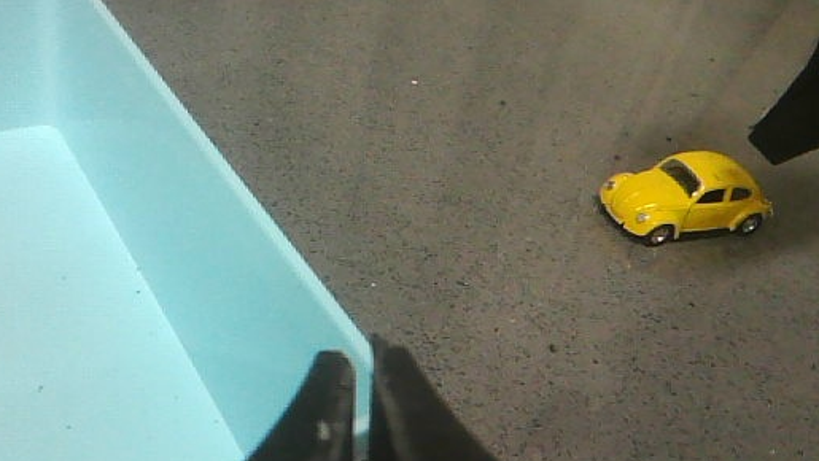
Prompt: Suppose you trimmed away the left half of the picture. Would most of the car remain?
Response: yes

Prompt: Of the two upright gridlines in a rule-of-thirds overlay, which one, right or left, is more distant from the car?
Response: left

